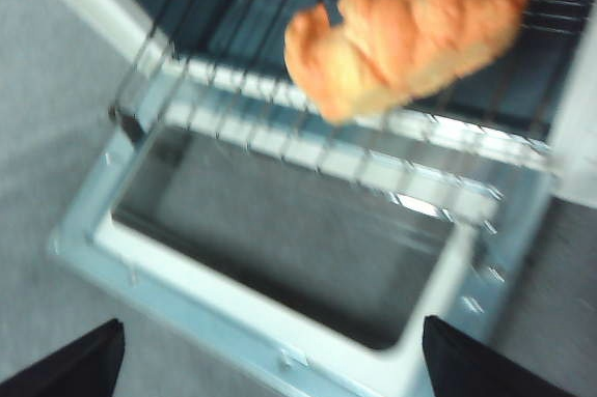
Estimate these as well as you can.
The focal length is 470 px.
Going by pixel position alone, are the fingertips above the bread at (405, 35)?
No.
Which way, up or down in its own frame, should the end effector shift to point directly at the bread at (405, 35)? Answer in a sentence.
In gripper coordinates, pointing straight at the bread at (405, 35) requires the gripper to move up.
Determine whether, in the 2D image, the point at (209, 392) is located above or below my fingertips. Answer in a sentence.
In the 2D image, the point at (209, 392) is below the fingertips.
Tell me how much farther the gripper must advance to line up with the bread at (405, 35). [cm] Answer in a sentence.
The along-axis distance from the fingertips to the bread at (405, 35) works out to 10.8 cm.
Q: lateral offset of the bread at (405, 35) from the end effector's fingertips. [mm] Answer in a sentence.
The horizontal offset in the image from the tool tip to the bread at (405, 35) is 55 mm right.
